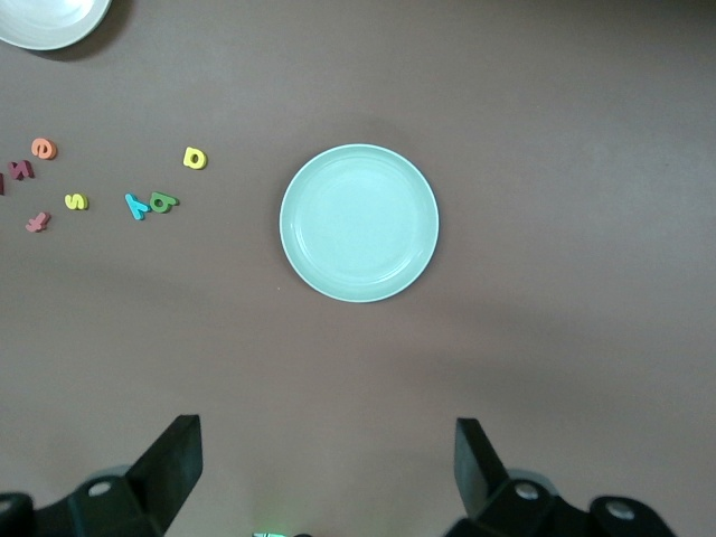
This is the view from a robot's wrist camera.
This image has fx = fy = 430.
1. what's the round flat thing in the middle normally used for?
serving food
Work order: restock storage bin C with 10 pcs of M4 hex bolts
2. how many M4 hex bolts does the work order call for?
10 pcs
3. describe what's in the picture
A grey-brown surface with a light teal plate in the middle, small colorful letters on the left, part of a white dish in the top left corner, and black gripper parts along the bottom edge.
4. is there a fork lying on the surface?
no
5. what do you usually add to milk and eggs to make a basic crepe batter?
flour
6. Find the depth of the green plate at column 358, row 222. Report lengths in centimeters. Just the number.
56.1
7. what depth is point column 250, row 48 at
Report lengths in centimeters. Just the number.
52.4
